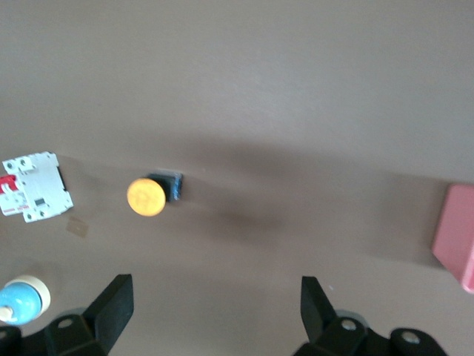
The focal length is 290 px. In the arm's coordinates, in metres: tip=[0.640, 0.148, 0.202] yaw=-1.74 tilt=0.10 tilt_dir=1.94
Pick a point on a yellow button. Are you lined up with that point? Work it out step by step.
Yellow button: at (145, 194)
Where the gripper would land: (241, 199)
Offset right in the image ≈ -0.093 m
Offset up in the image ≈ 0.024 m
Image right, in the arm's axes = (cos(yaw), sin(yaw)) = (cos(-1.74), sin(-1.74)) = (-0.168, -0.986)
Image up, in the arm's axes = (-sin(yaw), cos(yaw)) = (0.986, -0.168)
Move = offset right * image right + offset up * image up = -0.093 * (-0.168, -0.986) + 0.024 * (0.986, -0.168) = (0.039, 0.088) m
New position = tip + move = (0.640, 0.148) + (0.039, 0.088) = (0.679, 0.236) m
Distance to move = sqrt(0.039^2 + 0.088^2) = 0.096 m
Lined up (within 0.02 m)? 0.096 >= 0.02, so no
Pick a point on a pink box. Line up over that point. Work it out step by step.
Pink box: at (453, 245)
Where the gripper would land: (241, 199)
Offset right in the image ≈ 0.239 m
Offset up in the image ≈ -0.042 m
Image right, in the arm's axes = (cos(yaw), sin(yaw)) = (cos(-1.74), sin(-1.74)) = (-0.168, -0.986)
Image up, in the arm's axes = (-sin(yaw), cos(yaw)) = (0.986, -0.168)
Move = offset right * image right + offset up * image up = 0.239 * (-0.168, -0.986) + (-0.042) * (0.986, -0.168) = (-0.082, -0.229) m
New position = tip + move = (0.640, 0.148) + (-0.082, -0.229) = (0.558, -0.081) m
Distance to move = sqrt((-0.082)^2 + (-0.229)^2) = 0.243 m
Lined up before moving (within 0.02 m)? 0.243 >= 0.02, so no
